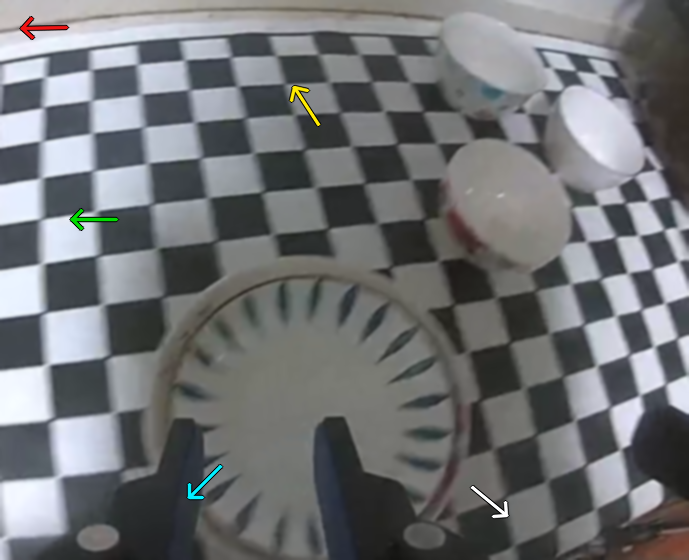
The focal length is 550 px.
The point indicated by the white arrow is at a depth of 38.5 cm.
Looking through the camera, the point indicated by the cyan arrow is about 9.2 cm away.
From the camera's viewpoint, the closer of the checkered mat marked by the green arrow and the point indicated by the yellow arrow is the checkered mat marked by the green arrow.
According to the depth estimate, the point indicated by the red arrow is 46.6 cm from the camera.
